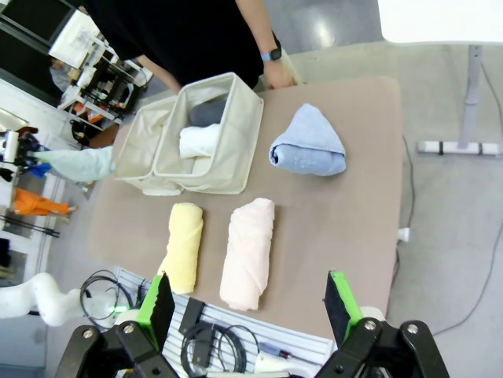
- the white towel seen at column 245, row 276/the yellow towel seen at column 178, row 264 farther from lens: yellow towel
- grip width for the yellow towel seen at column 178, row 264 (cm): 8.1
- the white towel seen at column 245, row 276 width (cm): 9.0
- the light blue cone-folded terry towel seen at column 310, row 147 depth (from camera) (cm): 50.9
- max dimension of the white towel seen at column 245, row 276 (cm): 23.7
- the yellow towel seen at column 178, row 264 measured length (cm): 23.0
